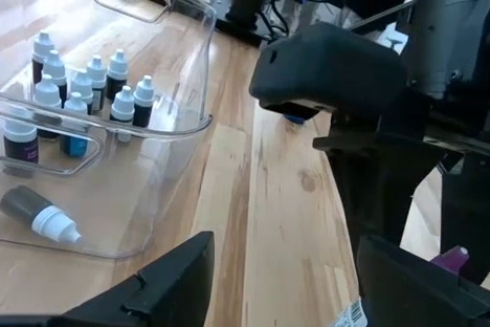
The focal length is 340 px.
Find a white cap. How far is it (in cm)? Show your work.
Pixel: (53, 224)
Edge pixels: (39, 212), (71, 242)
Size in the image = √((71 - 39)² + (242 - 212)²) = 44 px
Real size ≈ 2.5 cm
Distance from the camera = focal length × real size / size in the image = 340 × 2.5 / 44 = 19.3 cm
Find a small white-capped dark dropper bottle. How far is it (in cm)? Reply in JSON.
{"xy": [124, 103], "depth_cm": 27.4}
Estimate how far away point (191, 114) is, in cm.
37.9
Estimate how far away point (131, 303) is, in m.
0.062
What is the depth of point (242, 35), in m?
0.657
